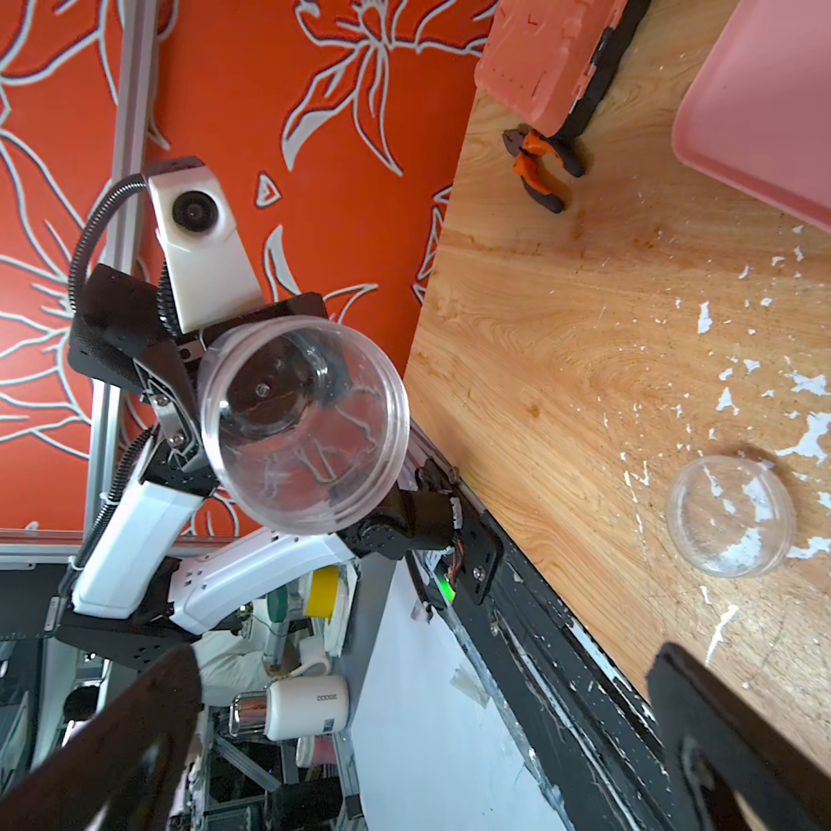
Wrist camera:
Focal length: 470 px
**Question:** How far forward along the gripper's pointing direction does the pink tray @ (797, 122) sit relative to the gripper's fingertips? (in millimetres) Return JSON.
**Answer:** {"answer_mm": 246}

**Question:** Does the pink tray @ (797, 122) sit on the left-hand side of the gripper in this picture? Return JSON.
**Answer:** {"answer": false}

